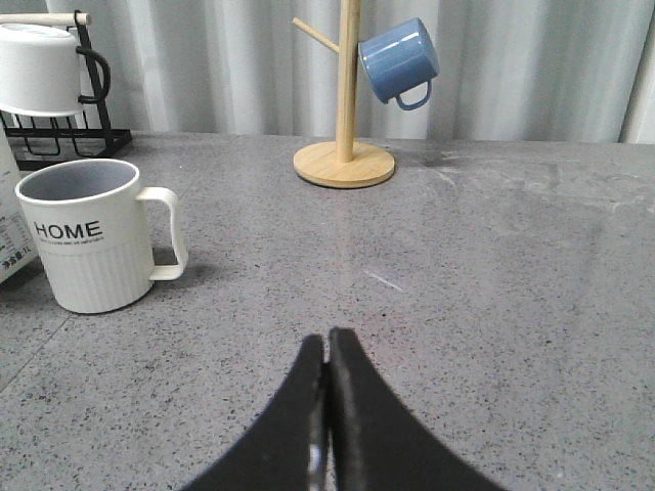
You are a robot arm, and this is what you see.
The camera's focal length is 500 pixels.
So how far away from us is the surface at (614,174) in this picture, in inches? 24.0 in.
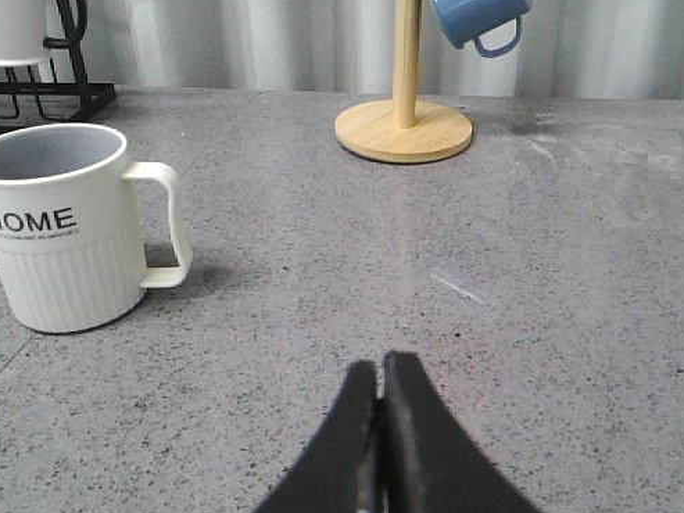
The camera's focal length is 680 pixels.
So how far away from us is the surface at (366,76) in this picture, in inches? 29.6 in.
